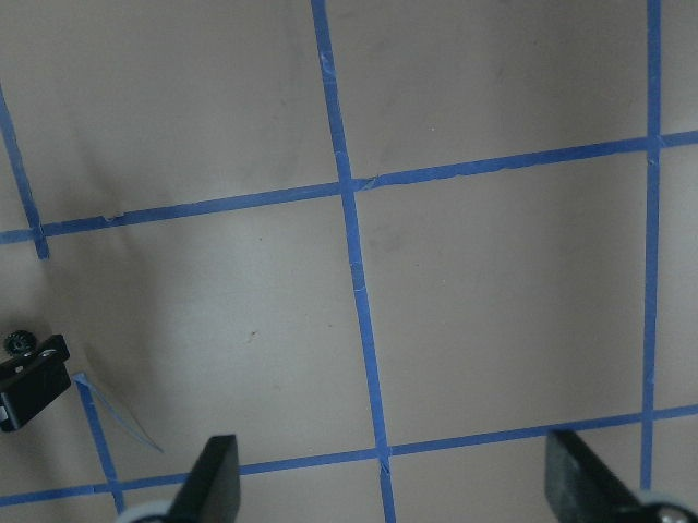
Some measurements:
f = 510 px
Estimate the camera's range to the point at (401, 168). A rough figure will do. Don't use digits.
Thirty-nine centimetres
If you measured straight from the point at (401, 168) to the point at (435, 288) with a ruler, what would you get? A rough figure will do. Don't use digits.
Ten centimetres
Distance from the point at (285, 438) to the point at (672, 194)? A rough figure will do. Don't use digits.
Thirty-eight centimetres
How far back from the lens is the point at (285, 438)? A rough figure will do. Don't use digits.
Forty-five centimetres
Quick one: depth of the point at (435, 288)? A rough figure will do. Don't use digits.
Forty-two centimetres
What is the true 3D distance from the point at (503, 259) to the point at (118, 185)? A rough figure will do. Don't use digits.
Thirty-one centimetres
